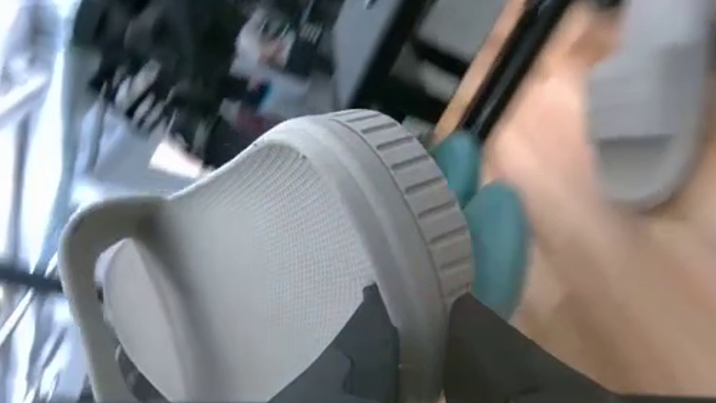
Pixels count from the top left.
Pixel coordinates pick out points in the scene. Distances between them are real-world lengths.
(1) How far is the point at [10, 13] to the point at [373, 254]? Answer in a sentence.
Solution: The actual distance between the point at [10, 13] and the point at [373, 254] is close to 5.329 meters.
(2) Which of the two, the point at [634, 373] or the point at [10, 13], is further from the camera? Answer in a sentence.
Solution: Of the point at [634, 373] and the point at [10, 13], the camera is farther from the point at [10, 13].
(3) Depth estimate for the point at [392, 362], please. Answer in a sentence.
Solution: As far as I can tell, the point at [392, 362] is 0.073 meters from the camera.
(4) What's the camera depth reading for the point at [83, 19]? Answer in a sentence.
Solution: The camera sees the point at [83, 19] at a depth of 0.400 meters.
